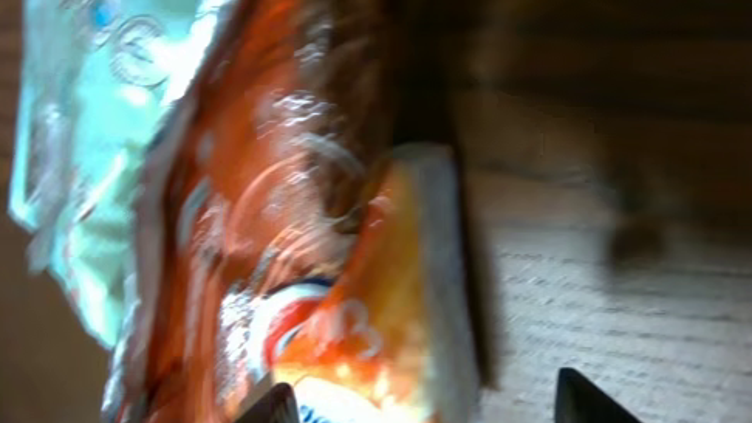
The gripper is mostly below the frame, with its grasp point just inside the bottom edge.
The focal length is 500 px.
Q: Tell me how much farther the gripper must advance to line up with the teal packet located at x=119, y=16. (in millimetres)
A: Something like 42 millimetres.
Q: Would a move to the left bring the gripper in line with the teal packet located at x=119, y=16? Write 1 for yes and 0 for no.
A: 1
